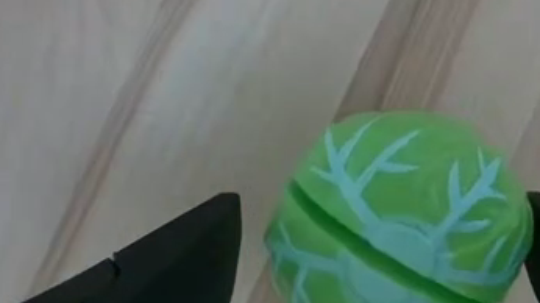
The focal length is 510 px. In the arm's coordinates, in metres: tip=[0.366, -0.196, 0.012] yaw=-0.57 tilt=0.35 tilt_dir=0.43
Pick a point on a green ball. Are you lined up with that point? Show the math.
Green ball: at (398, 238)
Where the gripper would land: (384, 219)
Error right in the picture ≈ -0.004 m
Error up in the picture ≈ 0.002 m
Picture right, in the arm's axes = (cos(yaw), sin(yaw)) = (cos(-0.57), sin(-0.57)) = (0.842, -0.540)
Picture up, in the arm's axes = (-sin(yaw), cos(yaw)) = (0.540, 0.842)
Move = error right × picture right + error up × picture up = -0.004 × (0.842, -0.540) + 0.002 × (0.540, 0.842) = (-0.002, 0.004) m
Target = tip + move = (0.366, -0.196) + (-0.002, 0.004) = (0.364, -0.192) m
Length of the move = √((-0.002)² + 0.004²) = 0.004 m
Lined up (within 0.02 m)? 0.004 < 0.02, so yes
